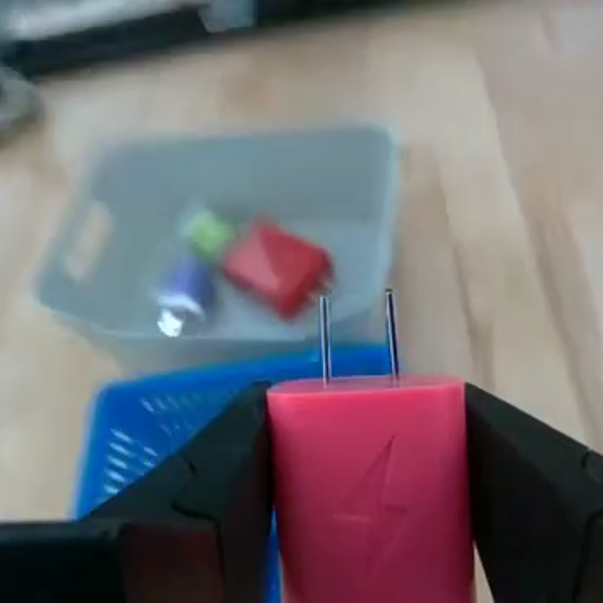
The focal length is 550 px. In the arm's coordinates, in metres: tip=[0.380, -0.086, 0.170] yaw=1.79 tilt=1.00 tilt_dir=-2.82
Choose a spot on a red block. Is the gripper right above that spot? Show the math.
Red block: at (277, 265)
Going straight down, the gripper lands at: (359, 402)
Error right in the picture ≈ -0.055 m
Error up in the picture ≈ 0.169 m
Picture right, in the arm's axes = (cos(yaw), sin(yaw)) = (cos(1.79), sin(1.79)) = (-0.217, 0.976)
Picture up, in the arm's axes = (-sin(yaw), cos(yaw)) = (-0.976, -0.217)
Move = error right × picture right + error up × picture up = -0.055 × (-0.217, 0.976) + 0.169 × (-0.976, -0.217) = (-0.153, -0.090) m
Goal = tip + move = (0.380, -0.086) + (-0.153, -0.090) = (0.227, -0.176) m
Distance to move = √((-0.153)² + (-0.090)²) = 0.178 m
Lined up (within 0.02 m)? 0.178 ≥ 0.02, so no
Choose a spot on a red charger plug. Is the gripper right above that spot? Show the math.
Red charger plug: at (367, 478)
Going straight down, the gripper lands at: (359, 402)
Error right in the picture ≈ 0.002 m
Error up in the picture ≈ -0.021 m
Picture right, in the arm's axes = (cos(yaw), sin(yaw)) = (cos(1.79), sin(1.79)) = (-0.217, 0.976)
Picture up, in the arm's axes = (-sin(yaw), cos(yaw)) = (-0.976, -0.217)
Move = error right × picture right + error up × picture up = 0.002 × (-0.217, 0.976) + (-0.021) × (-0.976, -0.217) = (0.020, 0.007) m
Goal = tip + move = (0.380, -0.086) + (0.020, 0.007) = (0.400, -0.079) m
Distance to move = √(0.020² + 0.007²) = 0.021 m
Lined up (within 0.02 m)? 0.021 ≥ 0.02, so no
